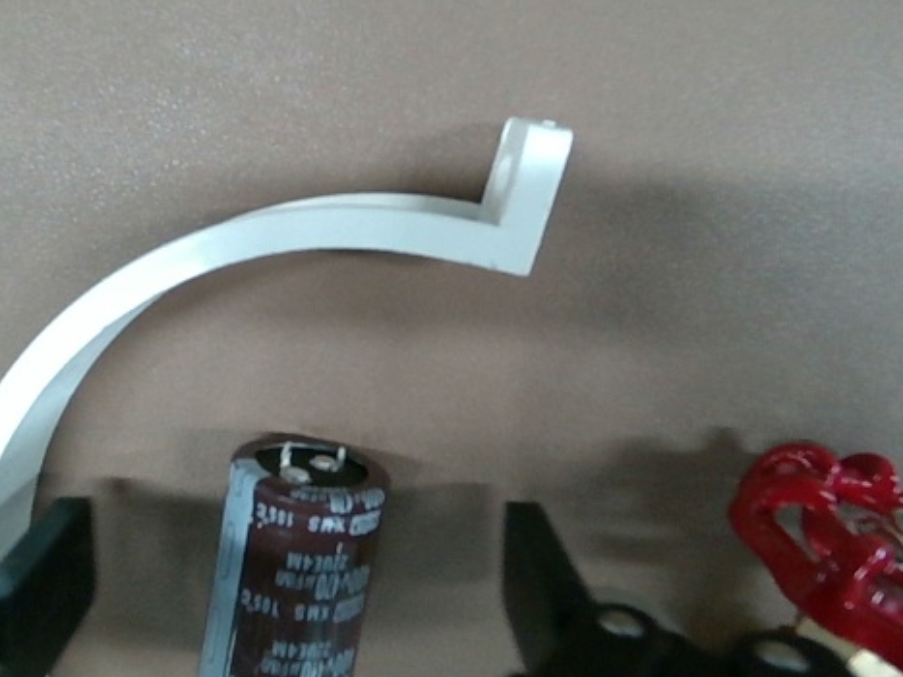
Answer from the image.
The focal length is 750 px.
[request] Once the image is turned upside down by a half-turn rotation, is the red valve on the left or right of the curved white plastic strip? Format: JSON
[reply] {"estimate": "left"}
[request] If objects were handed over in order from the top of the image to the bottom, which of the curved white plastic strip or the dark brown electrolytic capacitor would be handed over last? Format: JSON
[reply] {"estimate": "the dark brown electrolytic capacitor"}
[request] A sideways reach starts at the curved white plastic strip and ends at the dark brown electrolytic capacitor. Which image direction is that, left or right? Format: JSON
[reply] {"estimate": "left"}
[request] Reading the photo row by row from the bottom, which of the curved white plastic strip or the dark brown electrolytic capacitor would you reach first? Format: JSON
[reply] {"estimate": "the dark brown electrolytic capacitor"}
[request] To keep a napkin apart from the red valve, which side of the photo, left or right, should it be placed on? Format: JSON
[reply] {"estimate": "left"}
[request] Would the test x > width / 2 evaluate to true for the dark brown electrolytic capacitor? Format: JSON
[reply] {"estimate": "no"}
